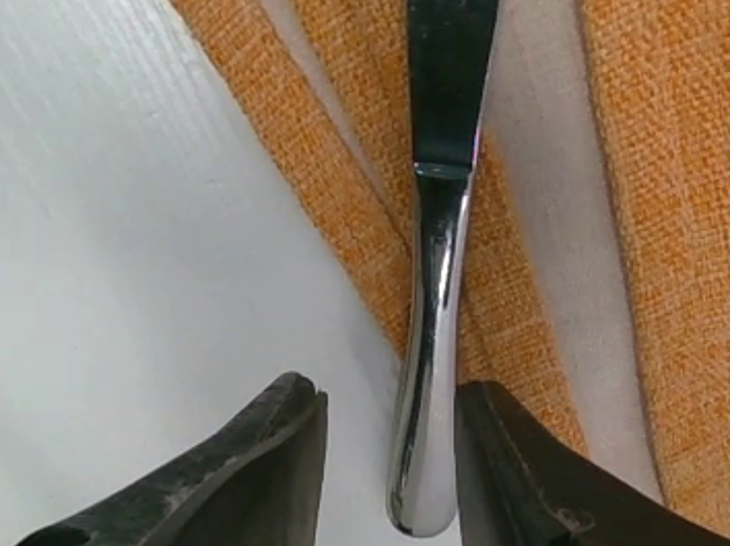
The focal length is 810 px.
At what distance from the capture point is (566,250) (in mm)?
153

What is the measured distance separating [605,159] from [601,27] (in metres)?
0.024

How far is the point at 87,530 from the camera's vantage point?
7.5cm

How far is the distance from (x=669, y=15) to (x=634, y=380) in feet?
0.243

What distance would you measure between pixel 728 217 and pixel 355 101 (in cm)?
7.2

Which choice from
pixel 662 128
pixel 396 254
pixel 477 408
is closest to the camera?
pixel 477 408

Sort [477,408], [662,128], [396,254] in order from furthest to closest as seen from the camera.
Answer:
[396,254], [662,128], [477,408]

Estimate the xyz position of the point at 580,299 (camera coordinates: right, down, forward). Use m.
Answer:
(0.042, 0.005, 0.158)

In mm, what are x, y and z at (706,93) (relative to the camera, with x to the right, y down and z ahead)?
(60, -31, 139)

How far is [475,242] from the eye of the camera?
0.152 m

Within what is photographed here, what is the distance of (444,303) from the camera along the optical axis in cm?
15.3

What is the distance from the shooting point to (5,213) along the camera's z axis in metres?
0.166

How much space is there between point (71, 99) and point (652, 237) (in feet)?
0.365

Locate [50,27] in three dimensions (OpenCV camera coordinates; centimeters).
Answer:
(-5.6, -4.4, 14.8)

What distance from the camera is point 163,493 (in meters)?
0.087

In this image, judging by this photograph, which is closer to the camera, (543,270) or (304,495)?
(304,495)

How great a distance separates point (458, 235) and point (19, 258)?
0.301 ft

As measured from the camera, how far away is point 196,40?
0.148 meters

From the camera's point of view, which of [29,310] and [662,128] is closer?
[662,128]

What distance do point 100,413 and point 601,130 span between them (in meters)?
0.126

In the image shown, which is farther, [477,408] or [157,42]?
[157,42]

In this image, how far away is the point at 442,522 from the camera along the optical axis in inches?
7.50

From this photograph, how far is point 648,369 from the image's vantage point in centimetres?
16.2
